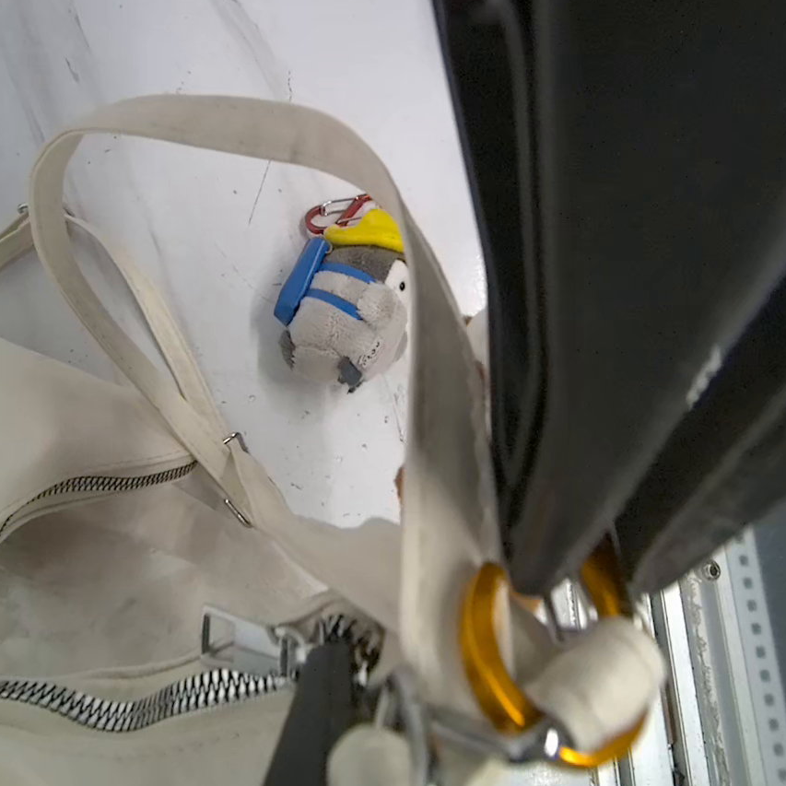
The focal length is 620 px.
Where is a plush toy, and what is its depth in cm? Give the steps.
Pixel: (340, 306)
Edge pixels: (340, 382), (344, 217)
Span in the image = sqrt((344 - 340)**2 + (382 - 217)**2) = 165 px
Real span ~ 7.8 cm
Depth = focal length * real span / span in the image = 620 * 7.8 / 165 = 29.3 cm
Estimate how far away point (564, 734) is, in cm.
7.4
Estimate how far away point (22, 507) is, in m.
0.256
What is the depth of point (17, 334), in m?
0.320
